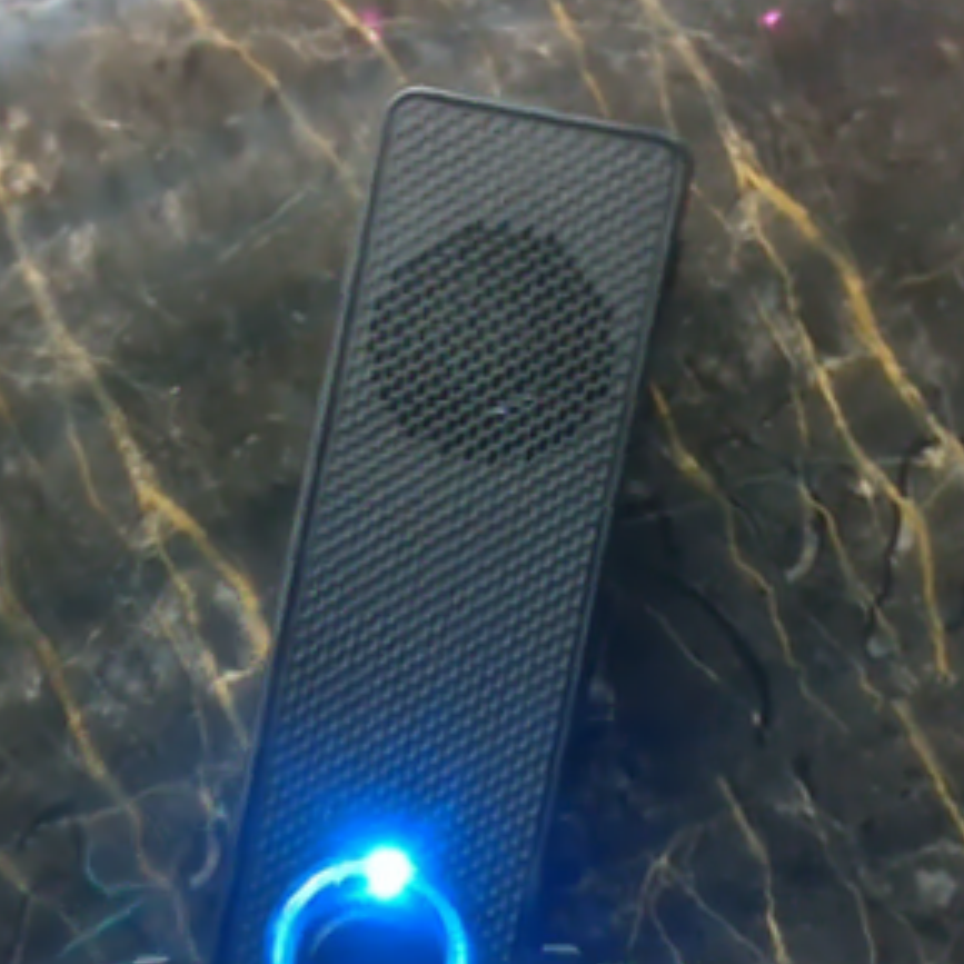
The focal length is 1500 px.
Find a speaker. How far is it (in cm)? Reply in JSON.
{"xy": [515, 245], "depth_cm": 27.0}
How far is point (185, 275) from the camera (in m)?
0.330
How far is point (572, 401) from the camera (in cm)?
26.8
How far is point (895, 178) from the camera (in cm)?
31.9
